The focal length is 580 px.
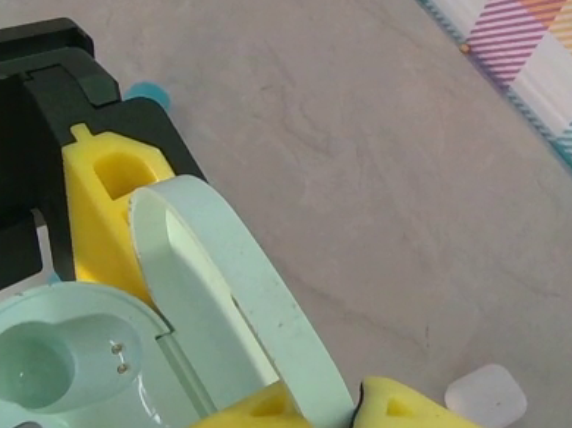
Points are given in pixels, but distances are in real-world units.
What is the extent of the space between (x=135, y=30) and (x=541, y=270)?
47.1cm

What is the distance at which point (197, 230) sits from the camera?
8.2cm

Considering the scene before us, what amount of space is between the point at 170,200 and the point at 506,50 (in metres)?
0.667

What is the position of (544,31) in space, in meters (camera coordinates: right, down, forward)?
(0.284, -0.200, 0.608)

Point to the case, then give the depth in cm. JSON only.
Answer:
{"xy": [38, 402], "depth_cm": 10.1}

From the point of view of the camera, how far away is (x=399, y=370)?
0.442m

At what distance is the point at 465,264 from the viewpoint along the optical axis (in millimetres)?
508

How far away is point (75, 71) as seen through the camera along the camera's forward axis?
0.138 m

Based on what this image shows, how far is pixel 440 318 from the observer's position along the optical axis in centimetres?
47.3

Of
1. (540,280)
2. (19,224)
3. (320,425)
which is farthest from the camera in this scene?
(540,280)

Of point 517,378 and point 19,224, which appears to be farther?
point 517,378

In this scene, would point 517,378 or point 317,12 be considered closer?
point 517,378

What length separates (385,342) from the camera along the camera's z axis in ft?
1.489

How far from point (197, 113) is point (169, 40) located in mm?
107

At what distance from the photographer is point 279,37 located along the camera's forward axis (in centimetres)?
64.1

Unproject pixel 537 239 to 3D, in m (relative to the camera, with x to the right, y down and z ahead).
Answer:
(0.241, 0.025, 0.538)

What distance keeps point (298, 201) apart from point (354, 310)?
11.1 centimetres

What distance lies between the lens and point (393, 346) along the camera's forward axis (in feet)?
1.484

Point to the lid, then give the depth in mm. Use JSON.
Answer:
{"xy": [229, 285], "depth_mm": 79}
